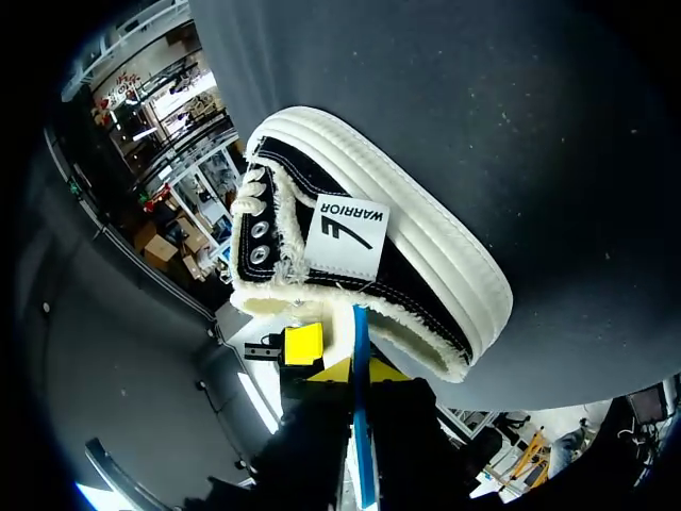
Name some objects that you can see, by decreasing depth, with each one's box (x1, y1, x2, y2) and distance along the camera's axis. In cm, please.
- cardboard box: [182, 254, 202, 280], 225.8 cm
- cardboard box: [177, 217, 209, 253], 222.5 cm
- white metal shelf: [168, 132, 240, 265], 183.4 cm

